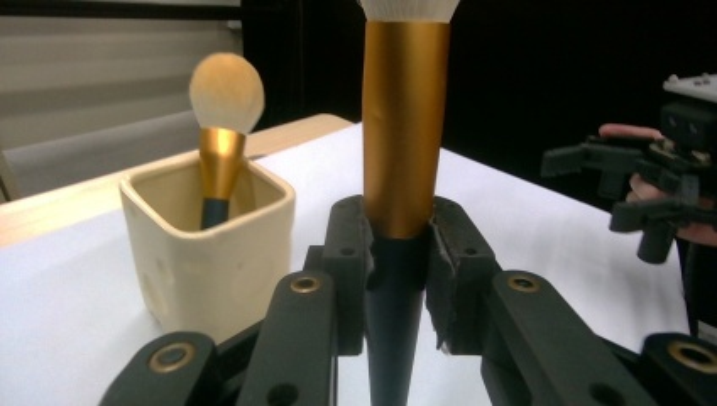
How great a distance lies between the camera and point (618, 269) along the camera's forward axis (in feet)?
1.347

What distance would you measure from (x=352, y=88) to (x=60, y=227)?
1.069 metres

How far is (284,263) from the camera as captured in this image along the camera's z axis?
0.249 meters

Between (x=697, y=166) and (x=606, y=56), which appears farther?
(x=606, y=56)

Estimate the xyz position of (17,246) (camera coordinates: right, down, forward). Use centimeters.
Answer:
(-27.7, 3.5, 29.5)

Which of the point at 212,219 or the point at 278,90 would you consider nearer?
the point at 212,219

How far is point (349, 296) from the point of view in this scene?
76 mm

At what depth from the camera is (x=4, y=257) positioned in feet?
0.931

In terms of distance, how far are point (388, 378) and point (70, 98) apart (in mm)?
1511

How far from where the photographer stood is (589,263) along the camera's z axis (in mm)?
414

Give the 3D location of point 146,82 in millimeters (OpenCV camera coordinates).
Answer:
(-811, -461, 1387)

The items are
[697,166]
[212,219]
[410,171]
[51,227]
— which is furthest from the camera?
[51,227]

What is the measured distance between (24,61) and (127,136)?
0.608 meters

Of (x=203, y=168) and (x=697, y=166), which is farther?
(x=697, y=166)

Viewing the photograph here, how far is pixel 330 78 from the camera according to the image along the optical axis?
4.393 ft

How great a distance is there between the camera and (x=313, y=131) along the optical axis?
64.3 centimetres

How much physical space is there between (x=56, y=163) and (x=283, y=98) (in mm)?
909

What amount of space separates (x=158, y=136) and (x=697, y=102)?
1925 millimetres

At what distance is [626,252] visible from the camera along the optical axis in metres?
0.446

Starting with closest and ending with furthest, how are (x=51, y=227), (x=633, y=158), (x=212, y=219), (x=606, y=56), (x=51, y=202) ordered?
(x=212, y=219) → (x=633, y=158) → (x=51, y=227) → (x=51, y=202) → (x=606, y=56)

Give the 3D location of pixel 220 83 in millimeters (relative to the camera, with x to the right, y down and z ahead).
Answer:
(-86, -75, 228)

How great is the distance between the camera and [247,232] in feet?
0.669

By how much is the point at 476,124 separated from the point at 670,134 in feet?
2.283
